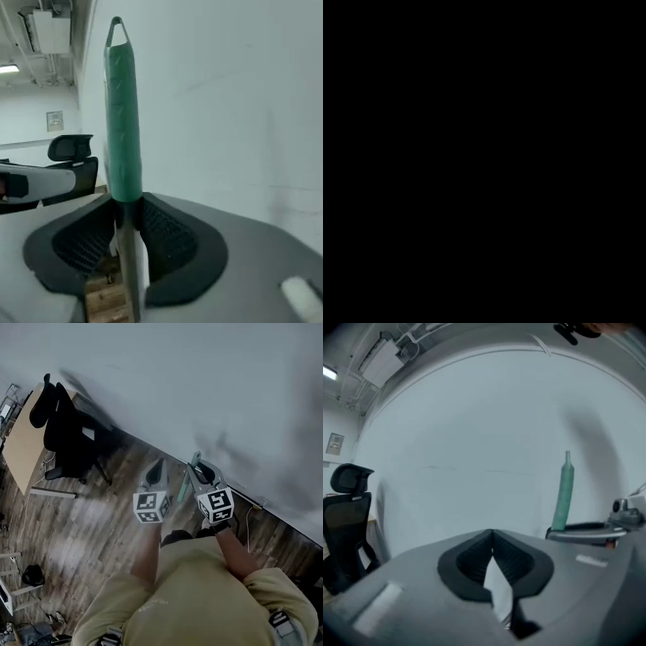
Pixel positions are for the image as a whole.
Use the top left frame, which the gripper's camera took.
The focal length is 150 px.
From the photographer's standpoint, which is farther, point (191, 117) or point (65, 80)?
point (65, 80)

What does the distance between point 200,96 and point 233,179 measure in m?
0.149

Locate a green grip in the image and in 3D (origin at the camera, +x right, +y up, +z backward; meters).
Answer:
[123,122], at (-0.022, 0.023, -0.084)

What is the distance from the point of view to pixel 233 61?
0.573 ft

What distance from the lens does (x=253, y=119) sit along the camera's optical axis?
0.608ft

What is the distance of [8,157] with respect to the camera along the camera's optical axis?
2750 mm

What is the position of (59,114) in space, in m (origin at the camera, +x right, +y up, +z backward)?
(-2.931, 1.237, -3.471)

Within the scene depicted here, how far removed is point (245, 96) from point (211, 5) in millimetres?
155

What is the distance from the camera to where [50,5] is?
0.875 meters

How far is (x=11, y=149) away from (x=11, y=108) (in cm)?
118.3

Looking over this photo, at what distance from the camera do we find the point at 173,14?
21.2 cm

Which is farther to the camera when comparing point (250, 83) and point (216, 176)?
point (216, 176)

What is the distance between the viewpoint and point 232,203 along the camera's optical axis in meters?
0.253

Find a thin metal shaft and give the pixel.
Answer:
[130, 268]

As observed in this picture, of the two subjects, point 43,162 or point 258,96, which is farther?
point 43,162

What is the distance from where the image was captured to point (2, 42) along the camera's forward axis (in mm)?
1138

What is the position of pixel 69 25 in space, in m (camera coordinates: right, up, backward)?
(-1.268, 1.897, -1.266)

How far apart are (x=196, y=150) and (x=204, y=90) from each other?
11.3 cm

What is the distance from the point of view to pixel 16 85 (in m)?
2.566
